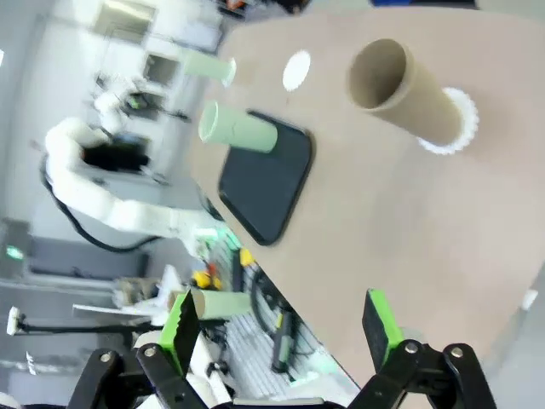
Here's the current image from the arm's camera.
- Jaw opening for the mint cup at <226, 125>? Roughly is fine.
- 8 cm
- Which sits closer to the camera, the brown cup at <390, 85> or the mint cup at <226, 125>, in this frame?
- the brown cup
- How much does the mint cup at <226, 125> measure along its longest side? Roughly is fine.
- 18 cm
